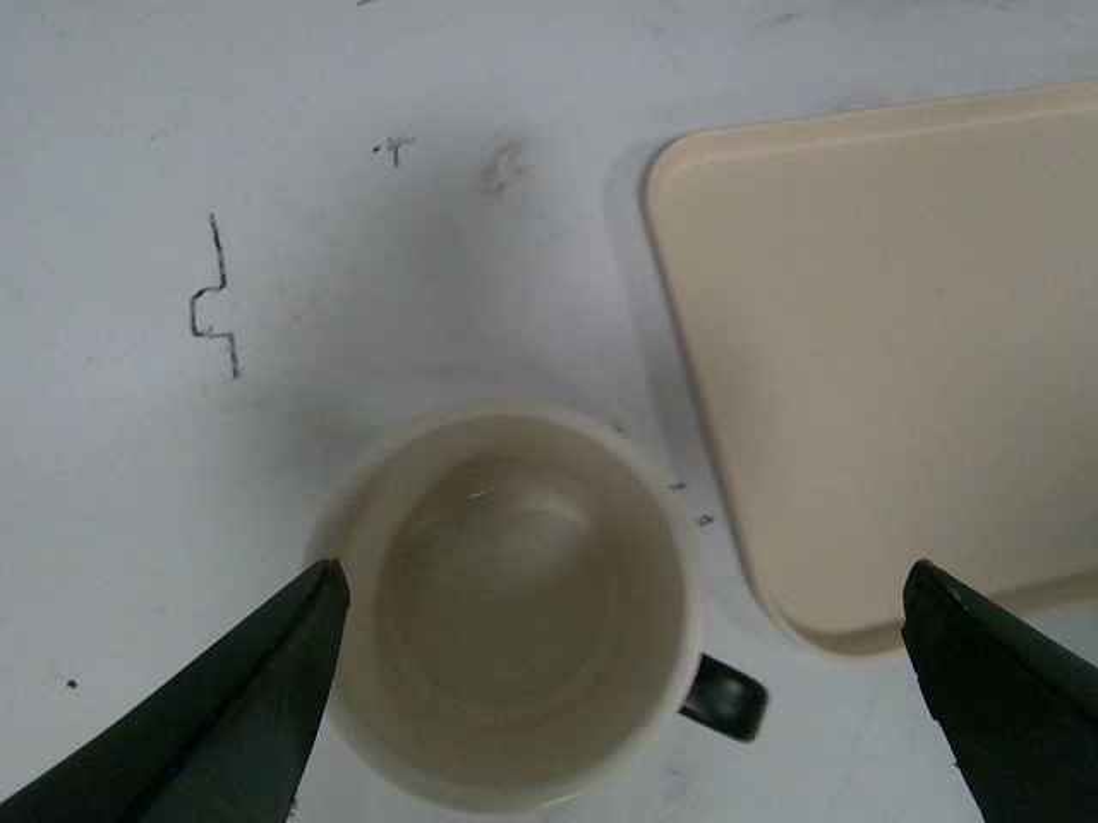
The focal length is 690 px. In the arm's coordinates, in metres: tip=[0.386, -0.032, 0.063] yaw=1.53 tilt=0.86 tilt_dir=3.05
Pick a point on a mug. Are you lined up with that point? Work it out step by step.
Mug: pixel (517, 549)
Spot straight below the gripper: (540, 620)
Offset right in the image ≈ -0.009 m
Offset up in the image ≈ 0.025 m
Image right, in the arm's axes = (cos(yaw), sin(yaw)) = (cos(1.53), sin(1.53)) = (0.041, 0.999)
Image up, in the arm's axes = (-sin(yaw), cos(yaw)) = (-0.999, 0.041)
Move = offset right × image right + offset up × image up = -0.009 × (0.041, 0.999) + 0.025 × (-0.999, 0.041) = (-0.025, -0.008) m
New position = tip + move = (0.386, -0.032) + (-0.025, -0.008) = (0.361, -0.040) m
Distance to move = √((-0.025)² + (-0.008)²) = 0.026 m
Lined up (within 0.02 m)? 0.026 ≥ 0.02, so no
